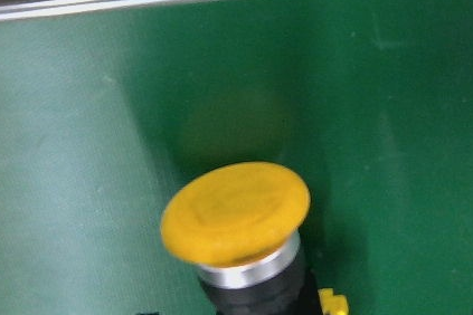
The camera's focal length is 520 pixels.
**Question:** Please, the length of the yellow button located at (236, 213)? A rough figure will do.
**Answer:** around 39 mm

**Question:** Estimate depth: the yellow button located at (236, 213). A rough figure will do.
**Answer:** around 130 mm

